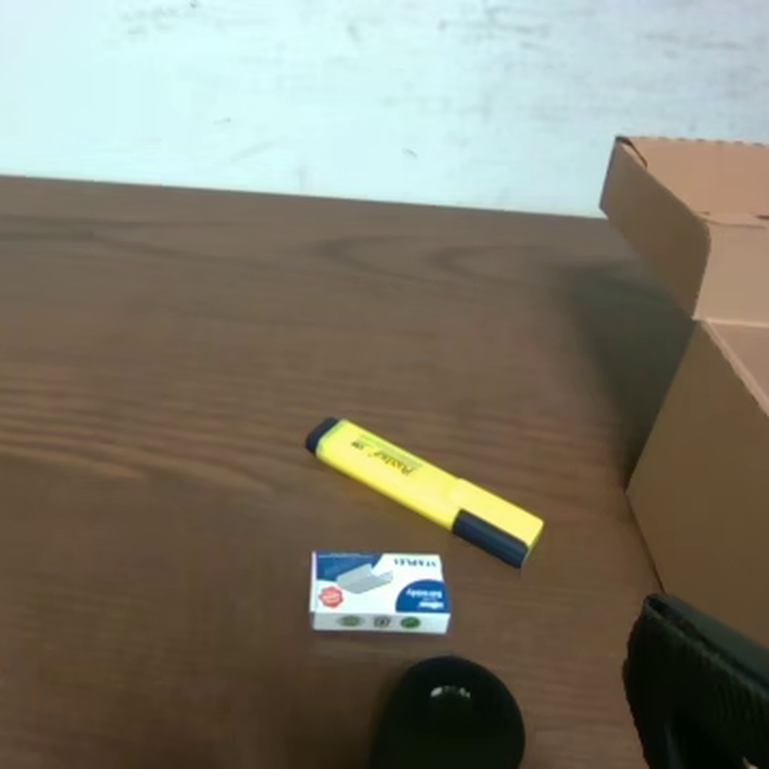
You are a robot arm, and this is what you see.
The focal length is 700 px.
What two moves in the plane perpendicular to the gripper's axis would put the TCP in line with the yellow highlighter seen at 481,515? 7.7 centimeters to the right, 11.2 centimeters down
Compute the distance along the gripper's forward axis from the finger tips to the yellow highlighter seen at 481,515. 17.6 centimeters
